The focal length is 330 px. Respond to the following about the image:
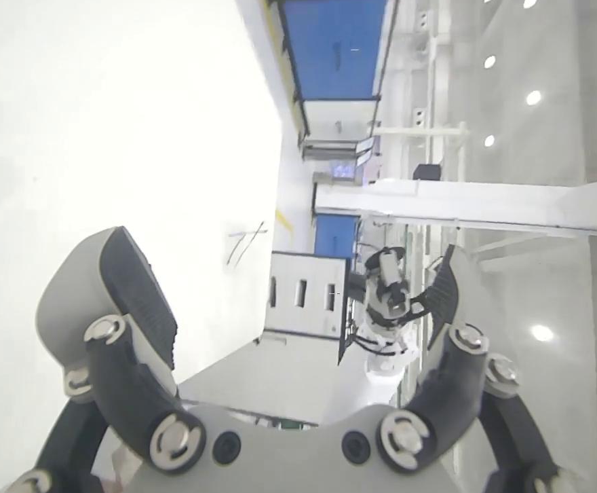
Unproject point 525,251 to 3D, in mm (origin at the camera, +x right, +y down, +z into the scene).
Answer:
(3605, 63, 4901)

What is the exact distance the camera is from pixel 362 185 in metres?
4.513

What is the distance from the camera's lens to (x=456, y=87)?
6020mm

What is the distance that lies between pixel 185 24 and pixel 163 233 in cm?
24.4

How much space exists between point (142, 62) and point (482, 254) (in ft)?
21.316

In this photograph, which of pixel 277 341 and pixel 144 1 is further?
pixel 277 341

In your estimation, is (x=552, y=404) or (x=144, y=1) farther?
(x=552, y=404)

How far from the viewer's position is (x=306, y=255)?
134.5 cm

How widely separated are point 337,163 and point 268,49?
2.400 metres

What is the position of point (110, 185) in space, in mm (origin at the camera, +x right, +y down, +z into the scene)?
(-162, -53, 255)

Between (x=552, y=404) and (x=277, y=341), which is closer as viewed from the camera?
(x=277, y=341)

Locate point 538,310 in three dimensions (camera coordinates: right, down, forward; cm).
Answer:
(352.9, 92.4, 456.9)

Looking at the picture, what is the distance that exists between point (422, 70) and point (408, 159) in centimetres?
184.0

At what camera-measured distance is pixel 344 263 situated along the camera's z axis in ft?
4.266

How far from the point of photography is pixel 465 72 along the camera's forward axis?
5981mm

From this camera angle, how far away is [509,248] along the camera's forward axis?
5.178 metres

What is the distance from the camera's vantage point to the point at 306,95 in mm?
3329

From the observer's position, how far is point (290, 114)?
337.4 cm

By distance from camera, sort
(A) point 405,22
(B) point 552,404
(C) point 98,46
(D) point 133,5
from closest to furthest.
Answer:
(C) point 98,46 < (D) point 133,5 < (B) point 552,404 < (A) point 405,22

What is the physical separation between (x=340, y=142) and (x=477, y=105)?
3.754 metres

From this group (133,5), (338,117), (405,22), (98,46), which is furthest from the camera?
(405,22)

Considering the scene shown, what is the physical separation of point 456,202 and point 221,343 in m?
4.381

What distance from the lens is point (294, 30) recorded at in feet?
8.379
